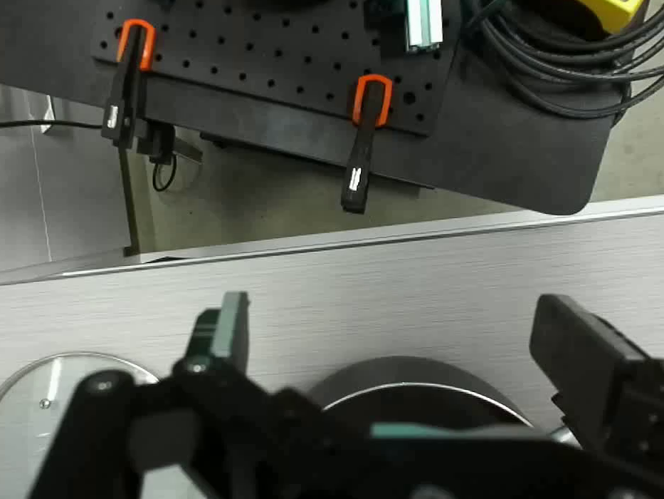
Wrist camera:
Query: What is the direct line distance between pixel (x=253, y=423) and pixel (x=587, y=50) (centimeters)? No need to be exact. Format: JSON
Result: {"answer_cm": 47}
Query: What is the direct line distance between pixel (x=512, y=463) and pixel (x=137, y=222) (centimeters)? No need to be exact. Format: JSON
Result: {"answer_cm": 128}
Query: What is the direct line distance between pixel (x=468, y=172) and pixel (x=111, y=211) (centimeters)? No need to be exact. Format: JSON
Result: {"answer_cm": 84}
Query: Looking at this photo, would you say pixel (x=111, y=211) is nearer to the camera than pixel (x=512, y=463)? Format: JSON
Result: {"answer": false}
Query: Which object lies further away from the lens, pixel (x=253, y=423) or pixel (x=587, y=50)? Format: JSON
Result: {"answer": "pixel (x=587, y=50)"}
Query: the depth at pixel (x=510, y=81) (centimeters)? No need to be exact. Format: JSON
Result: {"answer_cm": 46}
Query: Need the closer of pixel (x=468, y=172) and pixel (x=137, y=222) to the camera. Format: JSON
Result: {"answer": "pixel (x=468, y=172)"}
